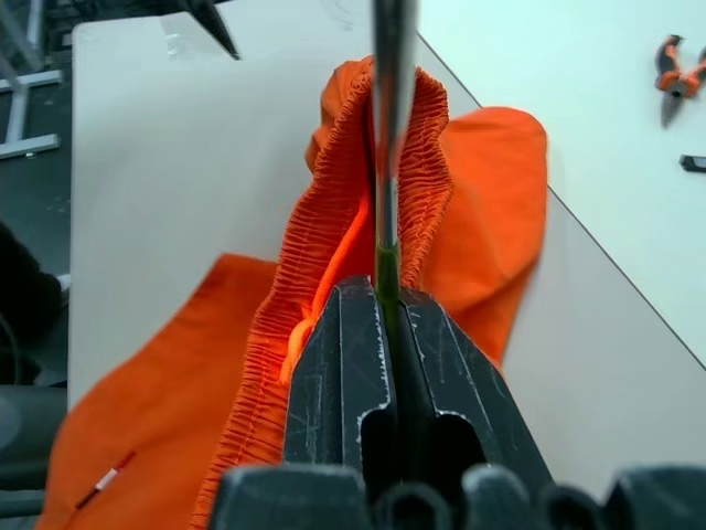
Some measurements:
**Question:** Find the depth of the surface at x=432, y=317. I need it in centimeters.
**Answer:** 7.3 centimeters

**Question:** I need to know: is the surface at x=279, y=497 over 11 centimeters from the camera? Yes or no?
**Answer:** No

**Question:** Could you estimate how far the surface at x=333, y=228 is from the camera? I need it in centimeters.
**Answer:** 13.8 centimeters

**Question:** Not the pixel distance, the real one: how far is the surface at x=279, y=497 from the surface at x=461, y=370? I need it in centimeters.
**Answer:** 3.2 centimeters

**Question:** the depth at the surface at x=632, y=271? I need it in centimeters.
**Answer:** 30.4 centimeters

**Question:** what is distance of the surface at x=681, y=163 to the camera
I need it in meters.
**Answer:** 0.361 meters

